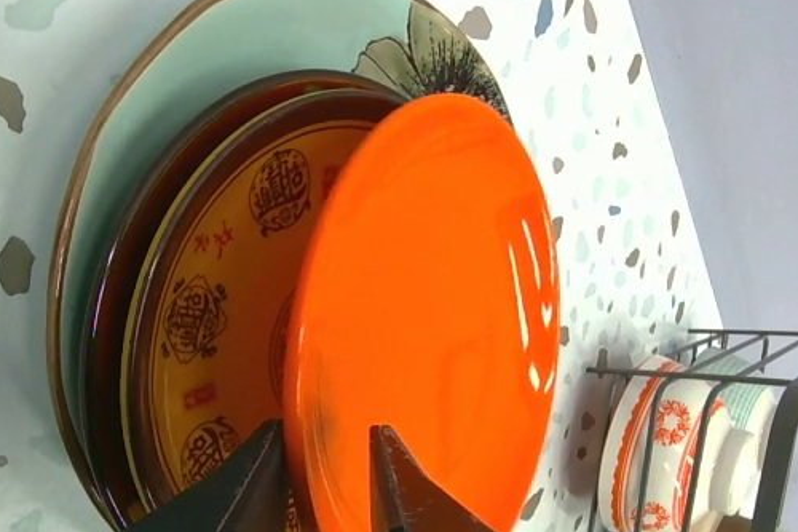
Query: Is the plate at 209,310 on the gripper's right or left side? Answer in a sentence.
Result: From the hand's current position, the plate at 209,310 is to the left.
Query: how far is the rack at 794,392 away from the gripper tips
Give it in centimeters. Tell me briefly.
Result: Distance from the fingertips to the rack at 794,392: 24.5 centimetres.
Query: At what distance from the camera does the plate at 209,310 appear? Give it in centimeters. Answer in a sentence.
Result: Along the camera's viewing axis, the plate at 209,310 is 16.2 centimetres out.
